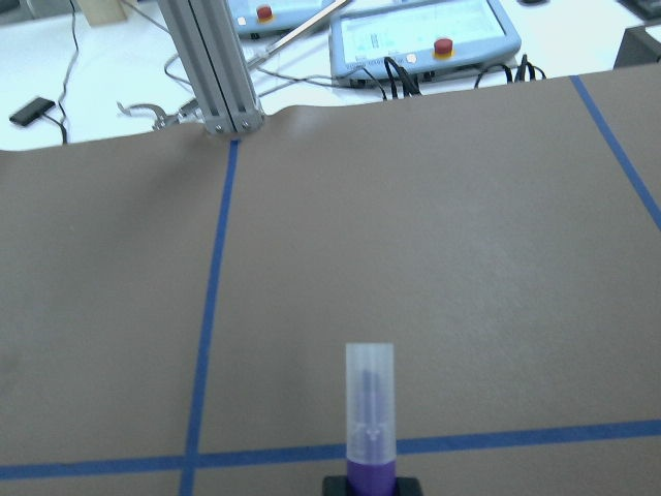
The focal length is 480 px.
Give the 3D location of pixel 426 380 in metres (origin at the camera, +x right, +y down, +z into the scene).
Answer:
(0.078, 0.110, 0.388)

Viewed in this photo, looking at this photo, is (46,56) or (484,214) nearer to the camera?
(484,214)

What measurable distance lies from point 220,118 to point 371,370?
0.48 metres

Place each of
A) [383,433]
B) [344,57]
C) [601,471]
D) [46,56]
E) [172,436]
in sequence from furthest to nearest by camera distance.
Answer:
[46,56]
[344,57]
[172,436]
[601,471]
[383,433]

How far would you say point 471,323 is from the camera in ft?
1.37

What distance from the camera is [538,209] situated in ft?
1.65

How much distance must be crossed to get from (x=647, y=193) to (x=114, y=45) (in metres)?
1.24

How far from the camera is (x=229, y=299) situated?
492mm

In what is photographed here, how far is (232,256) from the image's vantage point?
531 millimetres

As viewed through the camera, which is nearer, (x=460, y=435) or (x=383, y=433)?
(x=383, y=433)

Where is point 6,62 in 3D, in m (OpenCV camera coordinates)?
(-0.854, -0.484, 1.248)

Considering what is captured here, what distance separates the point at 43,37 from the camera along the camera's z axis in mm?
1323

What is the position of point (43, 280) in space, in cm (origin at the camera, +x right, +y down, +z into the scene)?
(-33.0, 4.0, 54.7)

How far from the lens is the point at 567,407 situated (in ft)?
1.15

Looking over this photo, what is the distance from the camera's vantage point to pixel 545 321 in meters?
0.41

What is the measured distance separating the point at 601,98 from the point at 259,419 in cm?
55.5

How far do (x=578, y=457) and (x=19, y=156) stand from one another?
28.20 inches

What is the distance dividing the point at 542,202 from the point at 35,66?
4.116 feet

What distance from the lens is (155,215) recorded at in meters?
0.58

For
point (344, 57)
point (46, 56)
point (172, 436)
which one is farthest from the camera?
point (46, 56)

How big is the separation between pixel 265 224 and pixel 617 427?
0.39 meters

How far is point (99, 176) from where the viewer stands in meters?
0.59

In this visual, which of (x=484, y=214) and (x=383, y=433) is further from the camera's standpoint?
(x=484, y=214)
